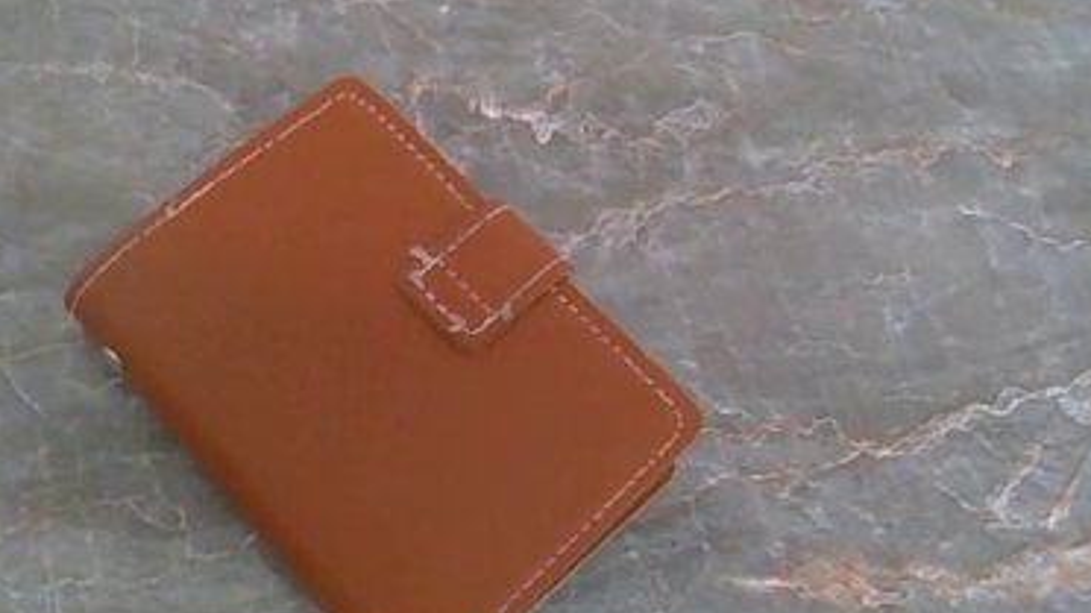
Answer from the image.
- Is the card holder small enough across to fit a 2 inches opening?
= no
